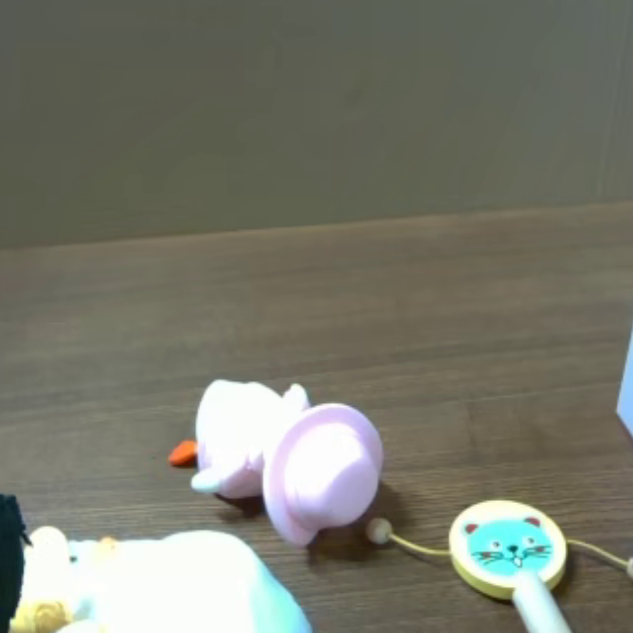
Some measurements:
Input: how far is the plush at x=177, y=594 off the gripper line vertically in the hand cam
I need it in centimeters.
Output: 10.7 cm down.
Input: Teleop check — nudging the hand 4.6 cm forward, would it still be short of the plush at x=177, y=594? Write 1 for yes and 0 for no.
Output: 1
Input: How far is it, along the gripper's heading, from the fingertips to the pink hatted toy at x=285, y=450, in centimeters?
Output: 15.2 cm.
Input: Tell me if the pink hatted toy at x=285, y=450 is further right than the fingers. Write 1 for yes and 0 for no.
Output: 0
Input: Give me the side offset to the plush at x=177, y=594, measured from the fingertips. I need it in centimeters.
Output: 5.1 cm to the left.
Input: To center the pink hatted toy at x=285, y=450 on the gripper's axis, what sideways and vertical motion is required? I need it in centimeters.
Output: 2.1 cm to the left, 11.0 cm down.
